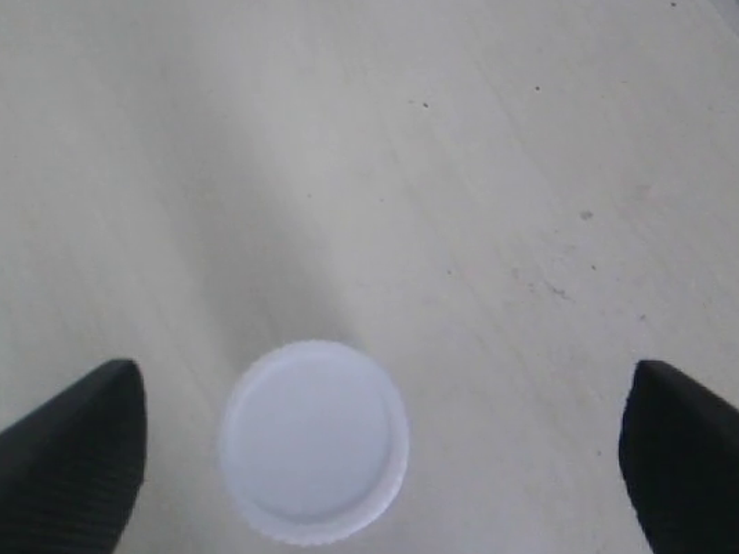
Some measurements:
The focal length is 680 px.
right of the claw: the white ribbed screw cap at pixel <315, 440>? Reply YES or NO.
Answer:
NO
what is distance of the white ribbed screw cap at pixel <315, 440> to the camera
Use centimeters. Leave out the unit.
Answer:
12.5
